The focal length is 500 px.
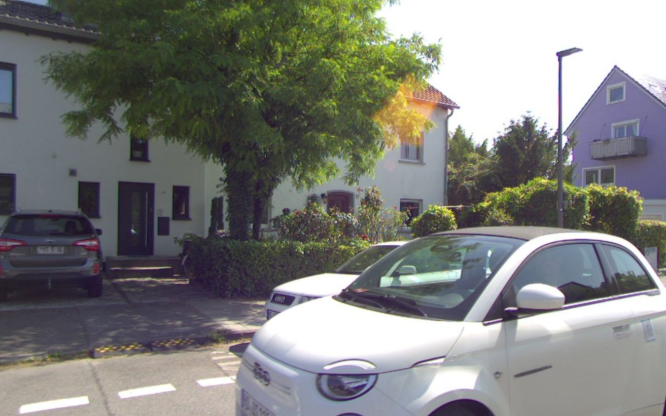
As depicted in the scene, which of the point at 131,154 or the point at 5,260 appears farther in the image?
the point at 131,154

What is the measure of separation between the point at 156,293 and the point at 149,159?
278 inches

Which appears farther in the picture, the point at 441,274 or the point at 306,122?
the point at 306,122

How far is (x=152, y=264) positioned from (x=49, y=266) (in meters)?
4.55

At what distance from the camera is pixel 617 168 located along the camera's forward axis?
115ft

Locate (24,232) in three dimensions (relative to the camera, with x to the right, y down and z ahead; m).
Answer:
(-5.46, 0.42, 8.92)

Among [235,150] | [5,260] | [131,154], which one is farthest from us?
[131,154]

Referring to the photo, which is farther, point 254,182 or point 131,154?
point 131,154

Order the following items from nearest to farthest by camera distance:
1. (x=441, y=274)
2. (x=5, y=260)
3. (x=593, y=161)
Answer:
(x=441, y=274) → (x=5, y=260) → (x=593, y=161)

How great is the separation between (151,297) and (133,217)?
23.2 ft

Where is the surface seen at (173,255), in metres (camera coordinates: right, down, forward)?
(-4.58, 1.32, 14.37)

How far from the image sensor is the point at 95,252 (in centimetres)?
957

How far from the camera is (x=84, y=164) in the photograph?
14.4 metres

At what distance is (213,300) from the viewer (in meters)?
8.73

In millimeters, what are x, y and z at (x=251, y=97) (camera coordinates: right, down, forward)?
(-1547, -2008, 9583)

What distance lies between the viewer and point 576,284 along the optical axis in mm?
2995

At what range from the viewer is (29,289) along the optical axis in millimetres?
9199

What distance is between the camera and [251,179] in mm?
12131

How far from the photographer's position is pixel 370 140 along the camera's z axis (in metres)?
11.5

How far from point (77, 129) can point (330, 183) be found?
846 cm

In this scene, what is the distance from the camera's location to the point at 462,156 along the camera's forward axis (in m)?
22.5

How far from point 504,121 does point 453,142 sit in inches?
114

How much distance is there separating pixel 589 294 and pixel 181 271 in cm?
1064
